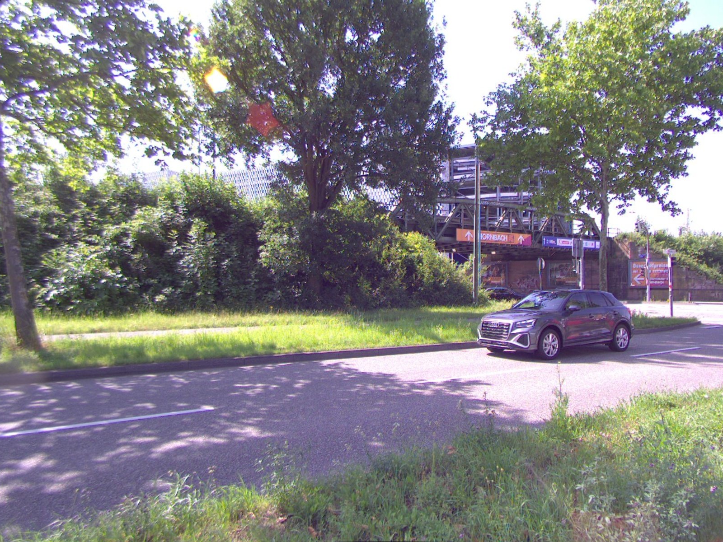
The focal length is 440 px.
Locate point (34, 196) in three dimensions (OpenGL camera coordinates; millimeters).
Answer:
(-16032, 3503, -22994)

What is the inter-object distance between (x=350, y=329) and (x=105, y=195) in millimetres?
18487

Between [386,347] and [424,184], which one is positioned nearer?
[386,347]

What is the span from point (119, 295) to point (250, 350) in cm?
1261

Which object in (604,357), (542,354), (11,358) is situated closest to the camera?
(11,358)

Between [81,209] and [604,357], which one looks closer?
[604,357]

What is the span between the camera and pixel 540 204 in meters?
19.7

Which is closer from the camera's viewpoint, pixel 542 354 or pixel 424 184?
pixel 542 354

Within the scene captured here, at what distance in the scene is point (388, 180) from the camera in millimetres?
22368

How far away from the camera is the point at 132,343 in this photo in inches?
369

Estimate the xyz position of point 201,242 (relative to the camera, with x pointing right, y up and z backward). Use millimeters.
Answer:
(-7580, 1298, -21704)

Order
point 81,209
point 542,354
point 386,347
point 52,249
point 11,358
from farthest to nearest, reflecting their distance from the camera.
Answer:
point 81,209 > point 52,249 > point 386,347 > point 542,354 > point 11,358

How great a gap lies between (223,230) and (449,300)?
1343 cm

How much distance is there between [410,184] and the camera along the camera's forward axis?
24377 mm

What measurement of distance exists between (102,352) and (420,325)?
7.78 meters

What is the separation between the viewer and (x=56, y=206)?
74.3 ft

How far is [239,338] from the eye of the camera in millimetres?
10143

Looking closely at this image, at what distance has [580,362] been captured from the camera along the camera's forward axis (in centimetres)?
840

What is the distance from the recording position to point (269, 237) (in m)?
22.2

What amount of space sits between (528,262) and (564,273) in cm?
415

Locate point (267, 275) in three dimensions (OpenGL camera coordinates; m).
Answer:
(-5.00, -0.25, -24.23)

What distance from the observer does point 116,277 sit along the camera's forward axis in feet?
64.8

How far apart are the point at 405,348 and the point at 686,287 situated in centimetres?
4566
